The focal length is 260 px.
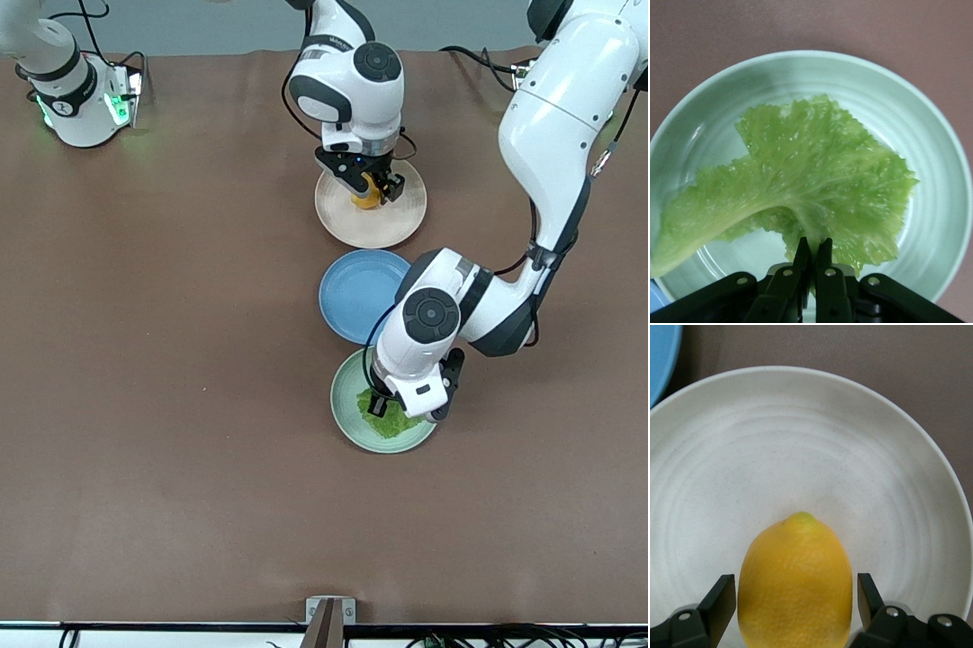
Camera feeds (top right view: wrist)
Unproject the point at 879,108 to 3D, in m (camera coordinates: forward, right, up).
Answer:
(0.148, 0.039, 0.031)

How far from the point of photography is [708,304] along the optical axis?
99mm

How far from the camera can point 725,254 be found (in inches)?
6.99

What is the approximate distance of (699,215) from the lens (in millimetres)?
151

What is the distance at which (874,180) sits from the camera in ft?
0.497

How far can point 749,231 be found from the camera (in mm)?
164

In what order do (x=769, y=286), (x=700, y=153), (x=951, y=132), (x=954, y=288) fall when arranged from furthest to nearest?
(x=954, y=288), (x=700, y=153), (x=951, y=132), (x=769, y=286)

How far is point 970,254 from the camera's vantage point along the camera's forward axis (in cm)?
18.8

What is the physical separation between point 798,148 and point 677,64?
89mm

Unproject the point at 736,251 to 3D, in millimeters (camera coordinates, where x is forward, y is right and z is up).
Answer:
(179, -50, -61)

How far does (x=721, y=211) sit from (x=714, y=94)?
65 millimetres

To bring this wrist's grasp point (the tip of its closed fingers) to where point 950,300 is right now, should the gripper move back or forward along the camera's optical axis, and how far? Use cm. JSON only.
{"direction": "forward", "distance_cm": 3.3}

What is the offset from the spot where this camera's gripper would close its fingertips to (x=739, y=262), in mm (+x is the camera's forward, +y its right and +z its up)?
(16, -51, -4)

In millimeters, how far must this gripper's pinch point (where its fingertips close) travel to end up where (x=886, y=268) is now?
55

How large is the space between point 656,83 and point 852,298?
0.162 metres

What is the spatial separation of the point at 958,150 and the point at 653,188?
171mm

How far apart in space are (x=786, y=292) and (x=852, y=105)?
0.339 ft

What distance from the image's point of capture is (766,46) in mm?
158

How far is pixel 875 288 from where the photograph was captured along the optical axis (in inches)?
4.03

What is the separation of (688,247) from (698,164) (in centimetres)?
4.8

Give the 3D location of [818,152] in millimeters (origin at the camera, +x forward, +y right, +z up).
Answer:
(150, 4, 5)

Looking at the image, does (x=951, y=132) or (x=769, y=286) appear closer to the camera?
(x=769, y=286)

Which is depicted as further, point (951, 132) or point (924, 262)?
point (924, 262)

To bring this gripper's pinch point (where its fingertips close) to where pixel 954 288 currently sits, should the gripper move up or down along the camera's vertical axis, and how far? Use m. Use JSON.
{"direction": "down", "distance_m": 0.036}

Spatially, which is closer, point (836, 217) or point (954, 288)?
point (836, 217)

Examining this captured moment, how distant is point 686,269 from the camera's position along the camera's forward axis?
165 millimetres

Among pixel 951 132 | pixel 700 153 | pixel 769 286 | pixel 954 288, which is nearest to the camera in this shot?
pixel 769 286
